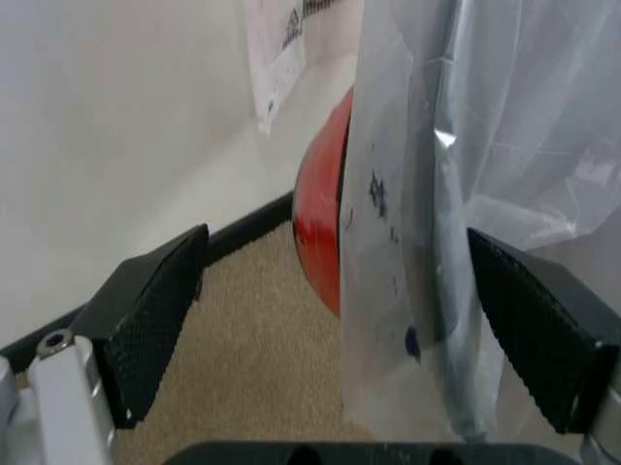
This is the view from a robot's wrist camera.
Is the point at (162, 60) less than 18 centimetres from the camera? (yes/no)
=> No
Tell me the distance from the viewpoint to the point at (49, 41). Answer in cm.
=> 29.0
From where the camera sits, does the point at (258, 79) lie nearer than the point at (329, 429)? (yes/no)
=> Yes
